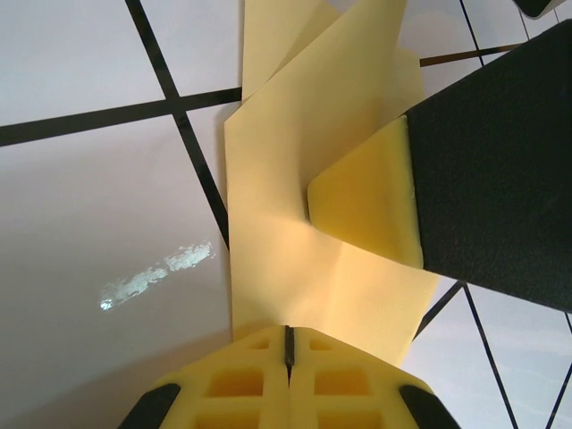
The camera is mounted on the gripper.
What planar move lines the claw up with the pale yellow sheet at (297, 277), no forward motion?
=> Right: 2 mm, up: 9 mm
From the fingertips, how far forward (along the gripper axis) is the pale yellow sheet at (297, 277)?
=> 18 mm
